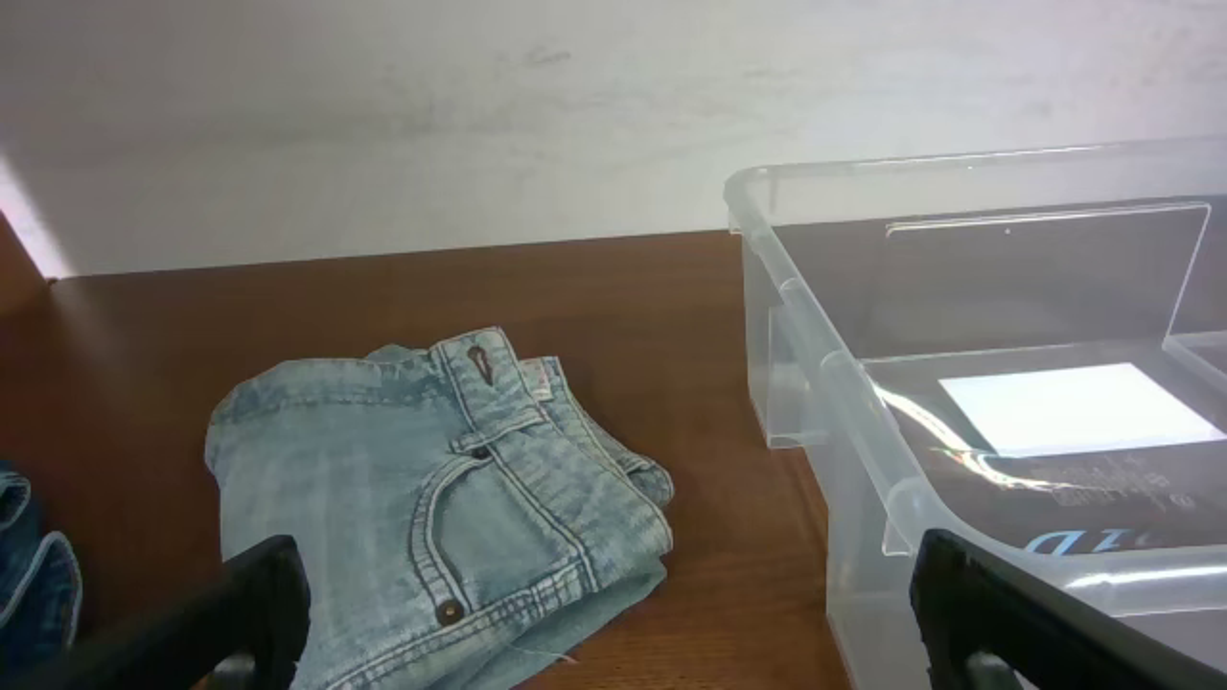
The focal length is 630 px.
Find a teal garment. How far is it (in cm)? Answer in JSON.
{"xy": [424, 459], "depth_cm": 31.6}
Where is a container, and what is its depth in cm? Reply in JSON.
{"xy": [986, 288], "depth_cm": 38.0}
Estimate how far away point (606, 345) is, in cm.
45.8
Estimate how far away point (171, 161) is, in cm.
56.9
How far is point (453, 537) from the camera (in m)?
0.27
